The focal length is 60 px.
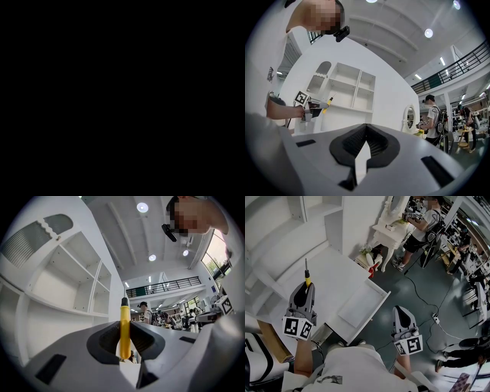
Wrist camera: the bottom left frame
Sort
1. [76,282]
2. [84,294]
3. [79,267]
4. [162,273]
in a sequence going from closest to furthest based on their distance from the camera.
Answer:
1. [79,267]
2. [84,294]
3. [76,282]
4. [162,273]

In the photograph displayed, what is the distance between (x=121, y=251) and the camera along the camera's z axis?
418.8 centimetres

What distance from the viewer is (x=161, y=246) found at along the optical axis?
11.303 feet

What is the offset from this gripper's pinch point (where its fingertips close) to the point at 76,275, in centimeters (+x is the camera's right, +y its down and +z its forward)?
(-43.9, -22.1, 32.4)

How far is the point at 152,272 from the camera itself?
4.67 meters

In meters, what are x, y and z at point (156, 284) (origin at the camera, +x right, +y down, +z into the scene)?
(2.623, -0.741, 4.186)

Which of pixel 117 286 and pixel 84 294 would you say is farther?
pixel 117 286

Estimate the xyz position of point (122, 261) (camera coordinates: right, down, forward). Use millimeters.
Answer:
(-123, -3063, 4981)

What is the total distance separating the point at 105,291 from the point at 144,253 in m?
5.40

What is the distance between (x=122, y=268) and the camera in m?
5.50

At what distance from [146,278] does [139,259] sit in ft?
6.89

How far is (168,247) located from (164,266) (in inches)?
69.63

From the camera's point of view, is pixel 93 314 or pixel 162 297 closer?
pixel 93 314

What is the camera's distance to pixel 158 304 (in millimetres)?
5052

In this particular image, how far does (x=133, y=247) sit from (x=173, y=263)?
4.06 metres

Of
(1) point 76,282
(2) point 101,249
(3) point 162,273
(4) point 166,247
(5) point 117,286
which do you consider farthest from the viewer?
(3) point 162,273

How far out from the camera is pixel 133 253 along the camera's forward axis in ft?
14.29

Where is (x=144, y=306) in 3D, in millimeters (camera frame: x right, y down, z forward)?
(558, 351, 1503)

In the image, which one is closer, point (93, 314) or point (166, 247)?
point (93, 314)

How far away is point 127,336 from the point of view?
93 millimetres

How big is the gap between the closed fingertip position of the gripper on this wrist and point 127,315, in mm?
8

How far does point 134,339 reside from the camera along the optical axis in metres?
0.09

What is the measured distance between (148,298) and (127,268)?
3635 mm

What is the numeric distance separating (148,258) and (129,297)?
4009 mm

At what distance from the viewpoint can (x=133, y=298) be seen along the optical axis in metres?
4.29

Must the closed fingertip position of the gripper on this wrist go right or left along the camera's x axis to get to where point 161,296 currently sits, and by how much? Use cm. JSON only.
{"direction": "right", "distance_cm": 267.3}

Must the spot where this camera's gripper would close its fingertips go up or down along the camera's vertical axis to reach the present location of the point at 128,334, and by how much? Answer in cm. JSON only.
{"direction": "down", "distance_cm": 2.3}
